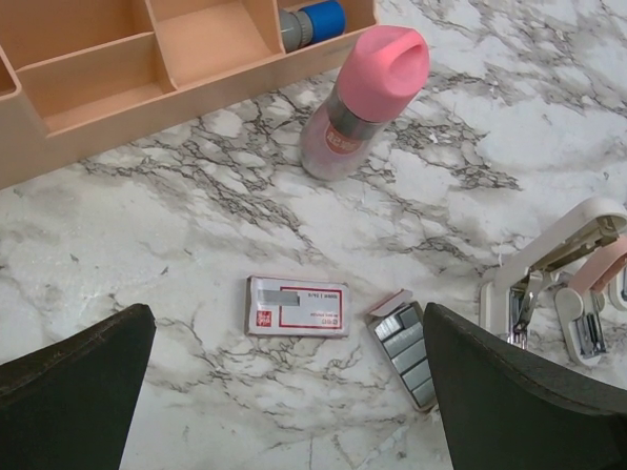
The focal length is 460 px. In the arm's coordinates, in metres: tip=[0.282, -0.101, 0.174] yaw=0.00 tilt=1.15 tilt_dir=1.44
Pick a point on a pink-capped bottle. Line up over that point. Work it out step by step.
Pink-capped bottle: pixel (384, 74)
Going straight down, the gripper lands at: (225, 347)
Gap right in the image ≈ 0.056 m
Gap up in the image ≈ 0.124 m
Image right, in the arm's axes = (cos(yaw), sin(yaw)) = (cos(0.00), sin(0.00)) = (1.000, 0.000)
Image up, in the arm's axes = (-sin(yaw), cos(yaw)) = (0.000, 1.000)
Move = gap right * image right + gap up * image up = 0.056 * (1.000, 0.000) + 0.124 * (0.000, 1.000) = (0.056, 0.124) m
Goal = tip + move = (0.282, -0.101) + (0.056, 0.124) = (0.338, 0.023) m
Distance to move = sqrt(0.056^2 + 0.124^2) = 0.136 m
Lined up before the move (within 0.02 m)? 0.136 >= 0.02, so no
